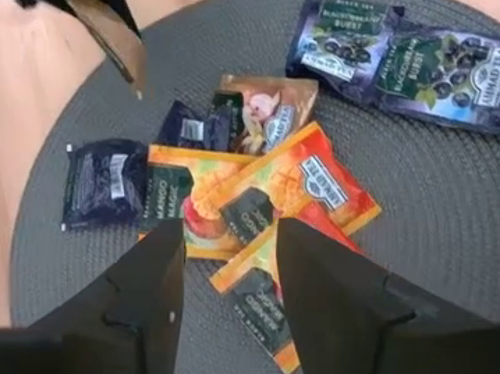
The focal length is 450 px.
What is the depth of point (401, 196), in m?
0.254
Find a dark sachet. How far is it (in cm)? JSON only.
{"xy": [106, 163], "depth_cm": 32.5}
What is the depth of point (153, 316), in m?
0.063
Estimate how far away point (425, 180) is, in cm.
25.3
